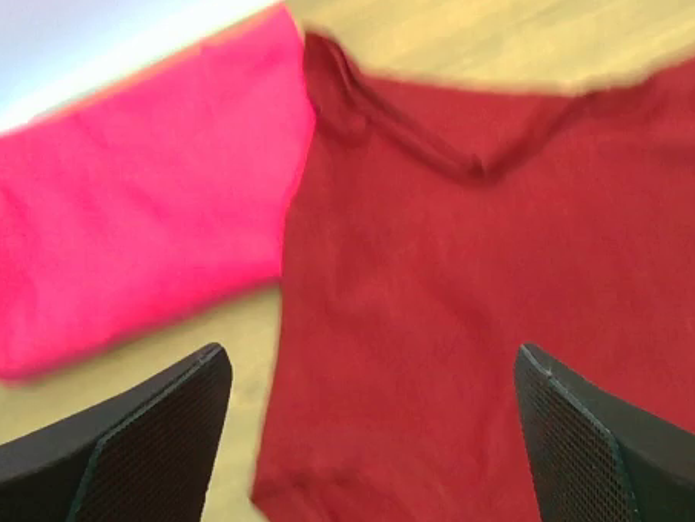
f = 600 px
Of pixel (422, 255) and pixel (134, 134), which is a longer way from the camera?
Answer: Pixel (134, 134).
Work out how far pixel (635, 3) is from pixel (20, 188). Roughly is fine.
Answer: 465 millimetres.
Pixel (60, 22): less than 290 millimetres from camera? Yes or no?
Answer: No.
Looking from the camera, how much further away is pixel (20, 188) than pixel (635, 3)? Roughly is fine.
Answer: 86 millimetres.
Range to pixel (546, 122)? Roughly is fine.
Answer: 374 millimetres.
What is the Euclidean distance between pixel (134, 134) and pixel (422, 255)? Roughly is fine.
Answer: 244 millimetres.
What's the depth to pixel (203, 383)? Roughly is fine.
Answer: 133 millimetres.
